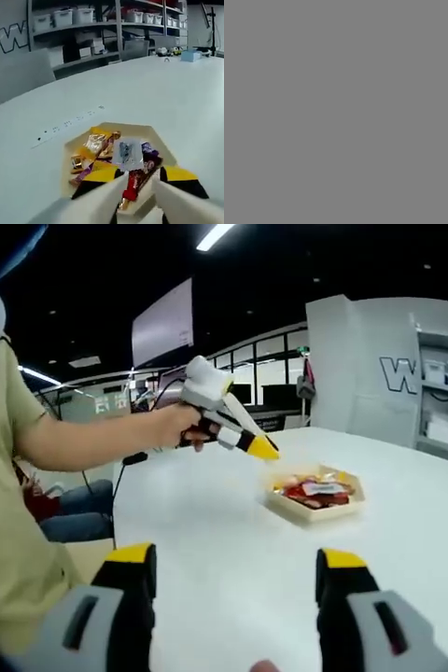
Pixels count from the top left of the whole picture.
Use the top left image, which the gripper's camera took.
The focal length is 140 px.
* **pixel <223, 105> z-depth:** 0.37 m
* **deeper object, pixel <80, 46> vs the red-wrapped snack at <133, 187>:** pixel <80, 46>
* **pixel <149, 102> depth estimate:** 0.46 m
